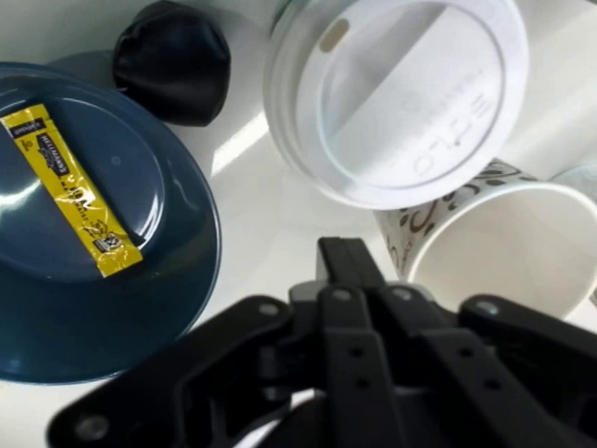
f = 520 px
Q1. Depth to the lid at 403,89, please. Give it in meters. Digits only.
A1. 0.17

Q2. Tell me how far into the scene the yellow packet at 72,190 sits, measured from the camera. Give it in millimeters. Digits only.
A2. 287

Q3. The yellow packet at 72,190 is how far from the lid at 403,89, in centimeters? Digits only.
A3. 19

